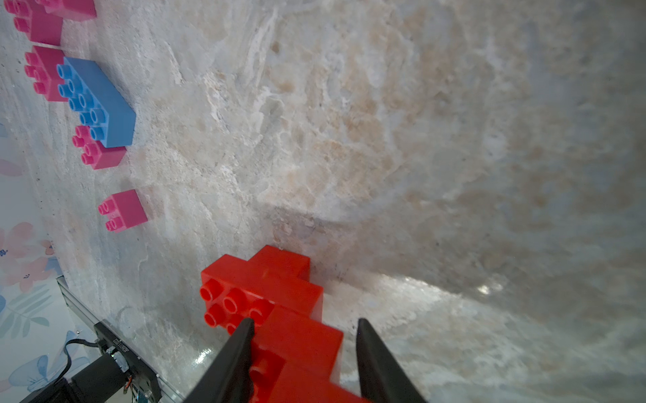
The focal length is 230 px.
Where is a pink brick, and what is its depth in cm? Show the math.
Pixel: (122, 207)
Opposite edges: (114, 194), (128, 227)
Span in pixels = √((128 - 114)² + (227 - 194)²) = 36 px
Actual span ≈ 3.1 cm
Distance from the camera = focal length × actual span / span in pixels = 230 × 3.1 / 36 = 19.8 cm
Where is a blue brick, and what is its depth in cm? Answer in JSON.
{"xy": [97, 101], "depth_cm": 16.8}
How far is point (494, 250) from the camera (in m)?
0.088
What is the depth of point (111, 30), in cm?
16.7
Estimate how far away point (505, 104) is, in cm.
7.5
